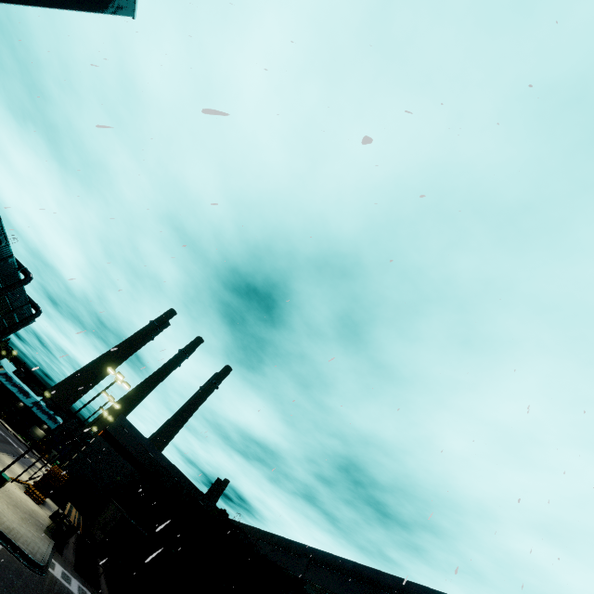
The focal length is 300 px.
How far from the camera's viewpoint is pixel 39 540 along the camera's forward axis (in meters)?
19.5

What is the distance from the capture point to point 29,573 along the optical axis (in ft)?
49.9

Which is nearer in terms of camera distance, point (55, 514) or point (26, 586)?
point (26, 586)

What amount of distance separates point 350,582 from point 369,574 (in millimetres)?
2082

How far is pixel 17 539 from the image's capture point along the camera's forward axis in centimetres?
1662

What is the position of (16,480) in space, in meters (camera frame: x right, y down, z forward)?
(-26.11, 17.05, 27.62)

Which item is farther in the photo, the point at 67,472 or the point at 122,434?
the point at 122,434

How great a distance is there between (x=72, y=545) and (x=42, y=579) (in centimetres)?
1542

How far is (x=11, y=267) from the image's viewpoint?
141ft

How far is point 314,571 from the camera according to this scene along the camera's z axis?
25.9 metres

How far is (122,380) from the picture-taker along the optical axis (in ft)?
82.2

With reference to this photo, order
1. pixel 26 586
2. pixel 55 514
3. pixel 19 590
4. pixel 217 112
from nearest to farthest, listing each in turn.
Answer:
pixel 217 112 < pixel 19 590 < pixel 26 586 < pixel 55 514

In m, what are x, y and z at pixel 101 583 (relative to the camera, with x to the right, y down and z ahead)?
(-15.89, 23.29, 24.16)

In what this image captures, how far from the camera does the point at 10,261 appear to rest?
41.8m

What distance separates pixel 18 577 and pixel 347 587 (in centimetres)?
2098

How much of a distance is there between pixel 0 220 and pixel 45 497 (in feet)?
102

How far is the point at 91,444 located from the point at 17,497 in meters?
16.1

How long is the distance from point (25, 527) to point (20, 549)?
4.99m

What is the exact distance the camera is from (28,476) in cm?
3656

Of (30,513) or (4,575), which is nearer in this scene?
(4,575)

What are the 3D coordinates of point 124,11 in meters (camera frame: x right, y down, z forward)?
(-6.72, -11.14, 11.59)

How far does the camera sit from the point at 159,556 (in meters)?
24.5

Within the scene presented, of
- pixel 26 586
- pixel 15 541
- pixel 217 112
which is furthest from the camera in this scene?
pixel 15 541
